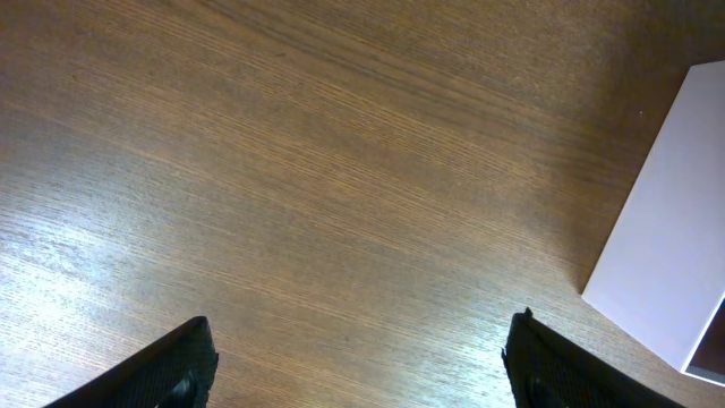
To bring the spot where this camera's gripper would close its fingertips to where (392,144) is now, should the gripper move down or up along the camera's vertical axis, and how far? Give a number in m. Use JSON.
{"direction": "up", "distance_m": 0.077}

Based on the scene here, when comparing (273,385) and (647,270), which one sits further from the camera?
(273,385)

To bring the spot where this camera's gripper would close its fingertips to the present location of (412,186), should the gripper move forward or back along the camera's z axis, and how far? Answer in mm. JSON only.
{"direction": "forward", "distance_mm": 179}

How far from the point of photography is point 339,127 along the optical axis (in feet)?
0.859

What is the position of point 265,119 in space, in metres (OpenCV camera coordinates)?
(-0.069, -0.060, 0.259)

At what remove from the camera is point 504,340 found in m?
0.307

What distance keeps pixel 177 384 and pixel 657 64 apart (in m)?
0.340

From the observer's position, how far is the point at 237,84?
252 mm

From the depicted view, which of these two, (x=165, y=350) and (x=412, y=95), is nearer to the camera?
(x=165, y=350)

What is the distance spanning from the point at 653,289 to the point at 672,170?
83 mm

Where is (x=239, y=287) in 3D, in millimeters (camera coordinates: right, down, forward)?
(-97, 64, 287)

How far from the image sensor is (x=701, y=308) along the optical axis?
0.206 m

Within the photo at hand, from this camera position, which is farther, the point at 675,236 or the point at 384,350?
the point at 384,350

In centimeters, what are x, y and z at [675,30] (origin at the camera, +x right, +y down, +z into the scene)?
(21.9, -12.3, 25.6)

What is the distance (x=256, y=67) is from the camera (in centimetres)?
25.0

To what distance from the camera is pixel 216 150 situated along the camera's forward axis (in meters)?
0.262

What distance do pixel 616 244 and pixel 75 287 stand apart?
16.45 inches

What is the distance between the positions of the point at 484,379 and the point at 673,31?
301mm

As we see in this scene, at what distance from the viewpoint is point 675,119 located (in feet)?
0.852

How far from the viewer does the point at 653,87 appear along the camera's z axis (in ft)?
0.867

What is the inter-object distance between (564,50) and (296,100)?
0.192 m

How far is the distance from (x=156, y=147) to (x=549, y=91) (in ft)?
0.930

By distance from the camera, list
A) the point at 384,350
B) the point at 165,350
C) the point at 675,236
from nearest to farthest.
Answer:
1. the point at 165,350
2. the point at 675,236
3. the point at 384,350

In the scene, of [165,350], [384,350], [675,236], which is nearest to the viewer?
[165,350]

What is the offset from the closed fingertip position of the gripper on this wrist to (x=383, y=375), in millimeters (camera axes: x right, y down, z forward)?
(18, 110, 215)

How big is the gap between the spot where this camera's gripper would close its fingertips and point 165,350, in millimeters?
45

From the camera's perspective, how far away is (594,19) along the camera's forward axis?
0.828 ft
